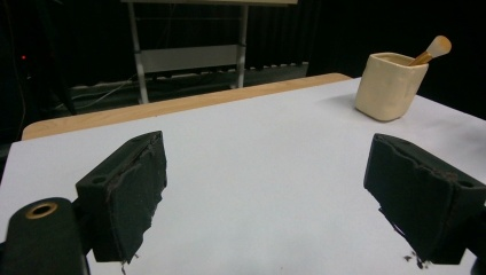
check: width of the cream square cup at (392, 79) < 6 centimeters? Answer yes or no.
no
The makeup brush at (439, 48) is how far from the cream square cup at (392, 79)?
8.9 centimeters
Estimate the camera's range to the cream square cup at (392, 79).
43.6 centimeters
